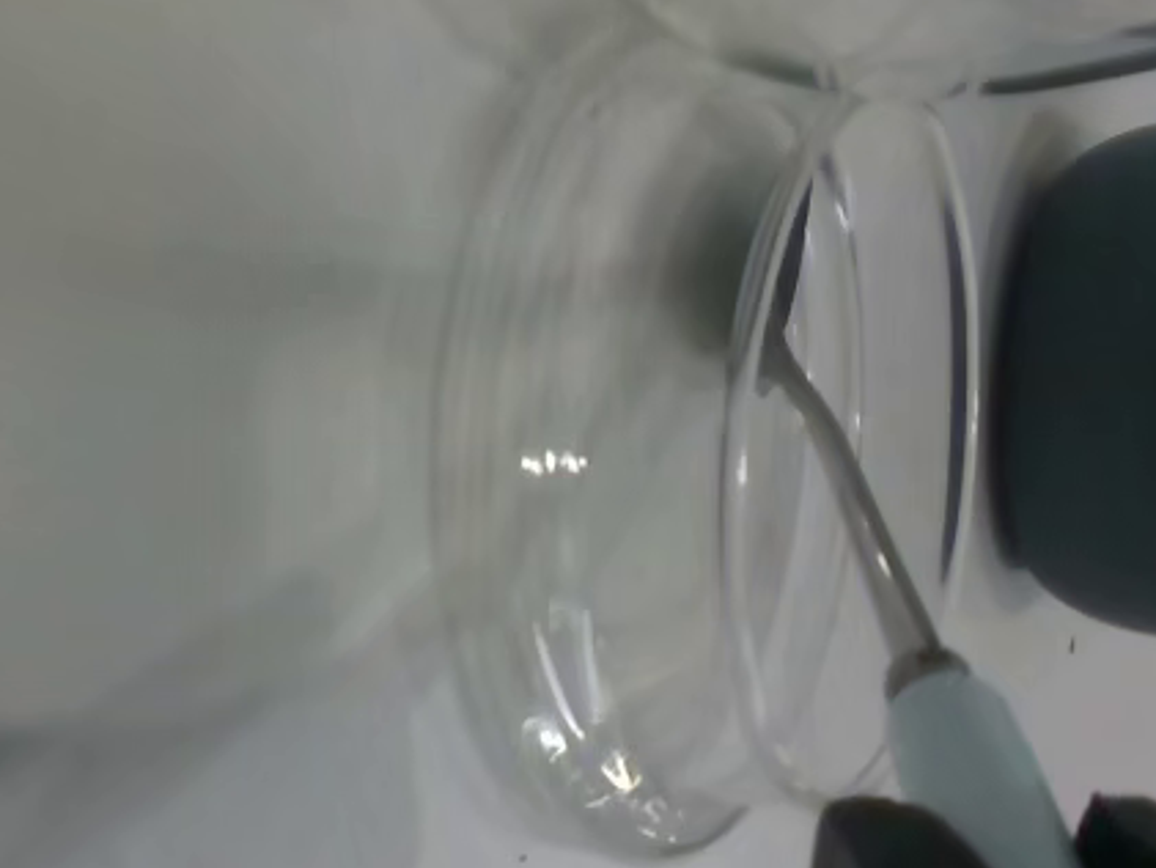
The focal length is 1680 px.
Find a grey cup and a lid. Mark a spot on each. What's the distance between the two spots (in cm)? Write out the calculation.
Grey cup: pixel (1113, 388), depth ≈ 29.1 cm
Lid: pixel (605, 550), depth ≈ 18.8 cm
Offset across the image ≈ 10.6 cm
Depth offset = 29.1 − 18.8 = 10.3 cm
Distance = √(offset across the image² + depth offset²) = √(10.6² + 10.3²) = 14.8 cm
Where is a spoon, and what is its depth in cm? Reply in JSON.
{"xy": [962, 745], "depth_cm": 12.7}
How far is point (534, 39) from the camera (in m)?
0.16
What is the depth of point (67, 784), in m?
0.13
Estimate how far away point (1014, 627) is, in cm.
33.1
